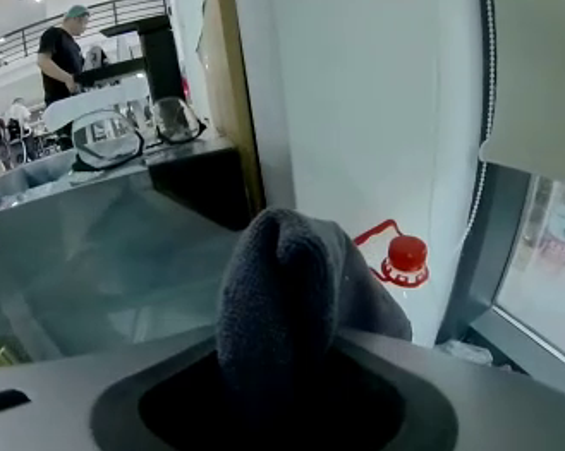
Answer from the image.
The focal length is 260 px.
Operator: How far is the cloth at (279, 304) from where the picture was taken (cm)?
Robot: 7.5 centimetres
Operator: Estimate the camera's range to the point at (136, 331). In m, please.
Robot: 0.198 metres
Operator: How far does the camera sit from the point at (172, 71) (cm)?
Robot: 31.4 centimetres
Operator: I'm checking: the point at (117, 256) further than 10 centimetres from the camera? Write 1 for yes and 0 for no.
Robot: 1
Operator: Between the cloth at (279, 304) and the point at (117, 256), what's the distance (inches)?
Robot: 5.9 inches
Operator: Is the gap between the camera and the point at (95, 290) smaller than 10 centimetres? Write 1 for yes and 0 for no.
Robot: 0
